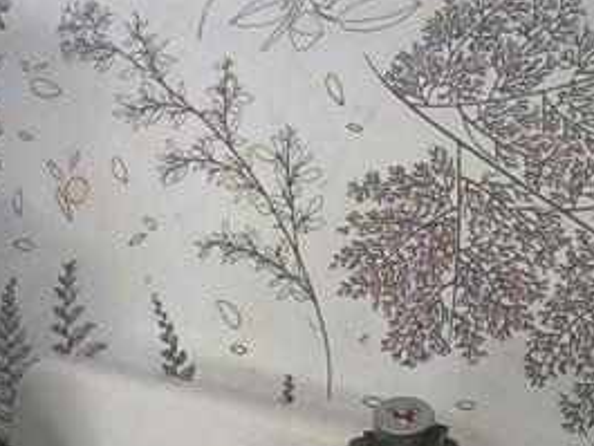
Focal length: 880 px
**Question:** what depth is pixel column 57, row 413 at
Options: 393 millimeters | 213 millimeters | 722 millimeters
**Answer:** 213 millimeters

**Question:** please estimate depth for pixel column 377, row 171
Options: 318 millimeters | 208 millimeters
**Answer:** 208 millimeters

**Question:** Does pixel column 178, row 444 lie farther from the camera than pixel column 319, row 14?
Options: Yes | No
**Answer:** No

**Question:** how far pixel column 319, row 14 from pixel column 460, row 43
Options: 69 millimeters | 38 millimeters
**Answer:** 38 millimeters

**Question:** What is the depth value of pixel column 514, row 50?
Options: 199 millimeters | 876 millimeters | 417 millimeters | 95 millimeters
**Answer:** 199 millimeters

**Question:** Distance of pixel column 460, row 43 from the lens?
Options: 205 millimeters | 398 millimeters
**Answer:** 205 millimeters

